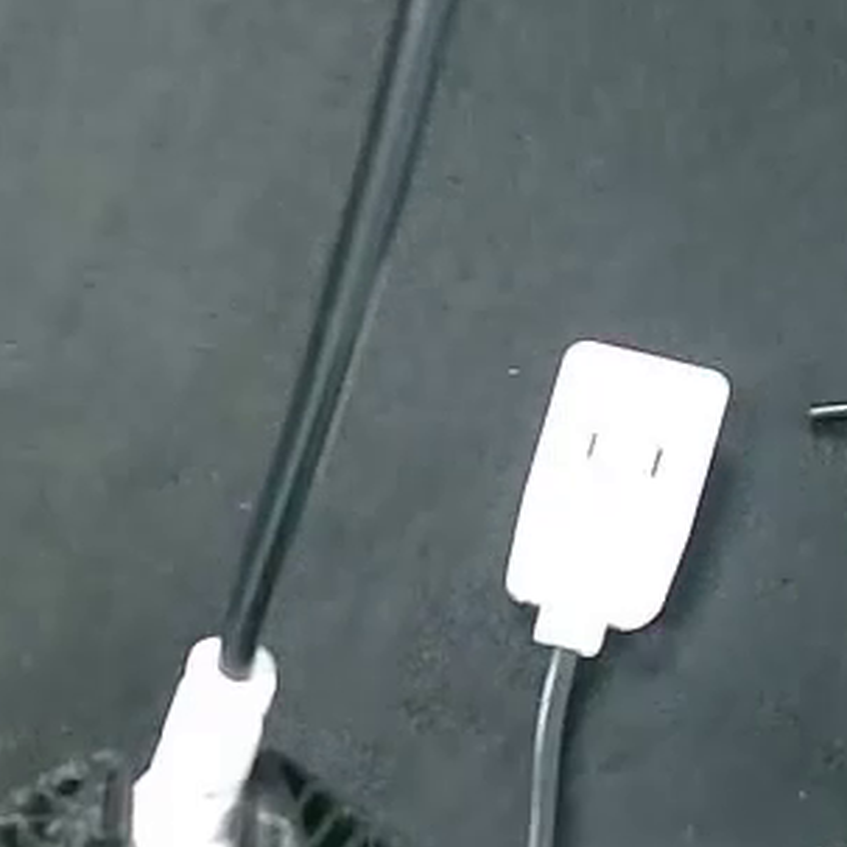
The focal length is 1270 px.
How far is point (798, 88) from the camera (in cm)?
24.4
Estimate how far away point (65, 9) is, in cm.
27.5
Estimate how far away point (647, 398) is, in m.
0.225
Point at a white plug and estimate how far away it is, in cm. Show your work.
Position in the image: (633, 426)
Opposite edges: (569, 648), (652, 355)
Span in the image = √((652 − 569)² + (648 − 355)²) = 305 px
Real span ≈ 5.5 cm
Distance = focal length × real span / span in the image = 1270 × 5.5 / 305 = 22.9 cm
